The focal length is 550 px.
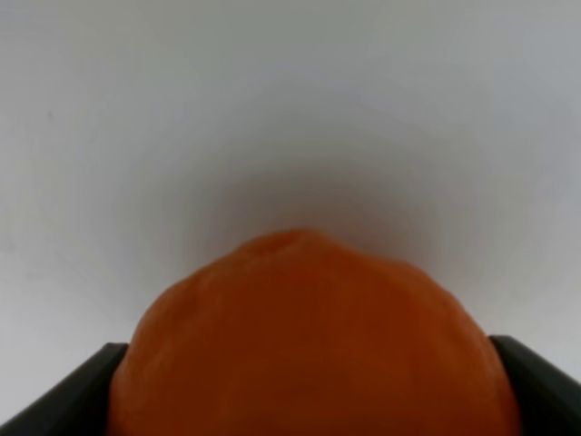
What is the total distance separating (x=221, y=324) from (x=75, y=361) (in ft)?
0.252

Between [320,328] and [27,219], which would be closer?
[320,328]

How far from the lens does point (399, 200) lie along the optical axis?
13.1cm

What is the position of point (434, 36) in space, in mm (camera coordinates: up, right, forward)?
(39, 29, 118)

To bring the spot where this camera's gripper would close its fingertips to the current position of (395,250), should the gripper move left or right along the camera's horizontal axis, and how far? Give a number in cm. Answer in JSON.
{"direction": "right", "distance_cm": 2.1}

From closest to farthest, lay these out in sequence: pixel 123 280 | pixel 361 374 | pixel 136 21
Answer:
pixel 361 374
pixel 136 21
pixel 123 280

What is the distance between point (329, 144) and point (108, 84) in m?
0.050

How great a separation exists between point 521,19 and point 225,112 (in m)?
0.066

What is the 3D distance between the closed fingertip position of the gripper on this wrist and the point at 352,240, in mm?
30

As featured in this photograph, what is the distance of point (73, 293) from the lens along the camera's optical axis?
0.139 m

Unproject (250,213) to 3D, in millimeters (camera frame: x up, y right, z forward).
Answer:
(2, -11, 132)

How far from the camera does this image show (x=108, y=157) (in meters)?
0.127

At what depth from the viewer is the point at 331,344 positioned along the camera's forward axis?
0.082 m

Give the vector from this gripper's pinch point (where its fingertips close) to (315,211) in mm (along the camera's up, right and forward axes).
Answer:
(33, 1, 8)

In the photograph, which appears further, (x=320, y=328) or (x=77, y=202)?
(x=77, y=202)

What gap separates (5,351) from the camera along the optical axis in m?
0.145

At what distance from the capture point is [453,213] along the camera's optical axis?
132mm

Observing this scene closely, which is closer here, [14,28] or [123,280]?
[14,28]

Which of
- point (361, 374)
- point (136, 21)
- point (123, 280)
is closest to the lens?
point (361, 374)

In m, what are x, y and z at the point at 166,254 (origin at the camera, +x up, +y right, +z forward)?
(-0.008, -0.032, 0.135)

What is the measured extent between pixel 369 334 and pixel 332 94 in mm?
59

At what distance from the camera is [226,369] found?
0.082 meters

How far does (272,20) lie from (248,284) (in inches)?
2.29

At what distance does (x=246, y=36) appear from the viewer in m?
0.117

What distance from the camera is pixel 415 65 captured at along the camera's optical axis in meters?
0.120

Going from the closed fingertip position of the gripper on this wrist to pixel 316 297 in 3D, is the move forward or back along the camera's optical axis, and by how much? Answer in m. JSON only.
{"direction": "back", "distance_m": 0.036}
